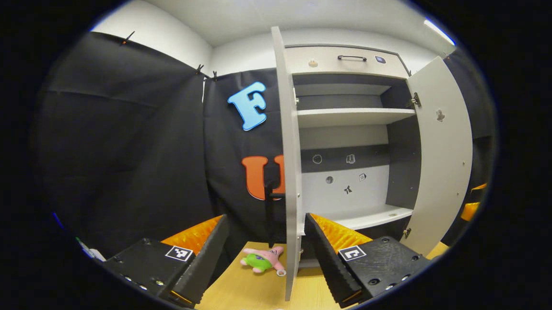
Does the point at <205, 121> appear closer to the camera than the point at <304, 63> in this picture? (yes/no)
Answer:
No.
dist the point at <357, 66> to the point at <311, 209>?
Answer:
0.705 meters.
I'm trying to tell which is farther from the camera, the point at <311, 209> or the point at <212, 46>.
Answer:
The point at <212, 46>.
